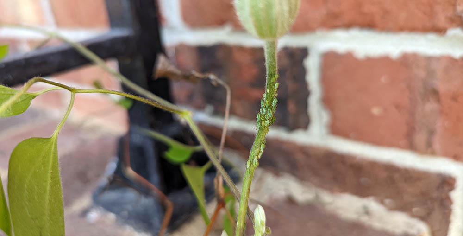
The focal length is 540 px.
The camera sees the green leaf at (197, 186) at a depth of 9.7 in.
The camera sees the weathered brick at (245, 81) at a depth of 13.6 in.
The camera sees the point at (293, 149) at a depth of 13.4 in.
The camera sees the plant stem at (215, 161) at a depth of 8.8 in.
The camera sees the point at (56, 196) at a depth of 7.8 in.
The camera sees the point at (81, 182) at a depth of 14.3 in.
